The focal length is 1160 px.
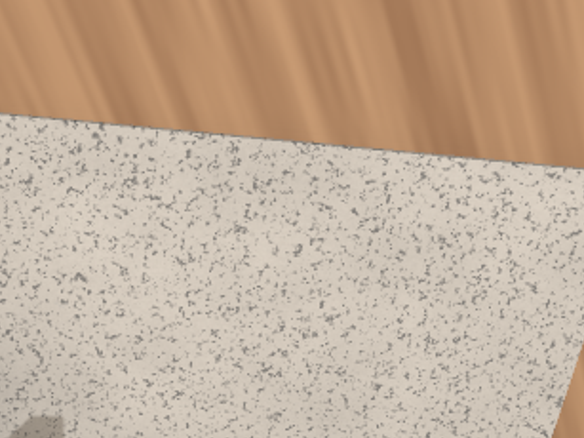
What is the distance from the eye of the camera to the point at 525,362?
0.265m

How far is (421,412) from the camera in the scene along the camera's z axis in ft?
0.884

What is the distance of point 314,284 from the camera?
0.251 m

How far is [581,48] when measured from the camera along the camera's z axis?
232 millimetres

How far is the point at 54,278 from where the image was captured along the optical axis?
246 mm

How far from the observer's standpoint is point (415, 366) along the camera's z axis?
10.37 inches

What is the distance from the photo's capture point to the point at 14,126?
0.229 metres
